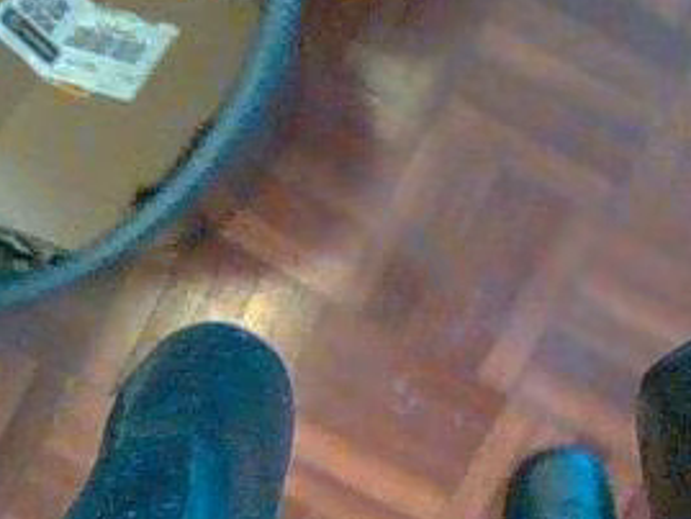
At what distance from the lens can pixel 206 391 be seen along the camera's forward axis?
0.084 m

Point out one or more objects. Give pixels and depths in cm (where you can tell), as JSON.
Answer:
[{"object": "white barcode label", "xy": [80, 29], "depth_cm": 50.8}, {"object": "parquet floor", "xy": [640, 129], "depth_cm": 64.0}, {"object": "dark bin", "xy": [217, 101]}]

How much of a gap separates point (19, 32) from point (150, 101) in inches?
2.69

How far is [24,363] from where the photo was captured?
65.5 cm

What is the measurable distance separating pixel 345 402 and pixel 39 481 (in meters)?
0.199

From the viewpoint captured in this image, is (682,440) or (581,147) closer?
(682,440)

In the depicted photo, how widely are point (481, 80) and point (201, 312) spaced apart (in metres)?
0.227

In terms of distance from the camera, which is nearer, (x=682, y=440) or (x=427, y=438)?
(x=682, y=440)

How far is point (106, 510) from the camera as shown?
0.067 meters

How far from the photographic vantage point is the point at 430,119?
64.8cm

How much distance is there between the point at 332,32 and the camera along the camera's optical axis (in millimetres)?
656

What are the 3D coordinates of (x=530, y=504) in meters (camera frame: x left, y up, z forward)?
(-0.110, -0.146, 0.606)

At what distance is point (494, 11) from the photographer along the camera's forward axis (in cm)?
64.8

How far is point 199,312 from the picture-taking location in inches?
26.14

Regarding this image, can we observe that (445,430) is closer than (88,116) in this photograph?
No

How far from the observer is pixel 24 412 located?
2.148ft

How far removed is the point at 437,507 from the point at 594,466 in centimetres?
10.1

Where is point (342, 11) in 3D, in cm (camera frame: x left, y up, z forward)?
(0.1, 15.3, 65.7)
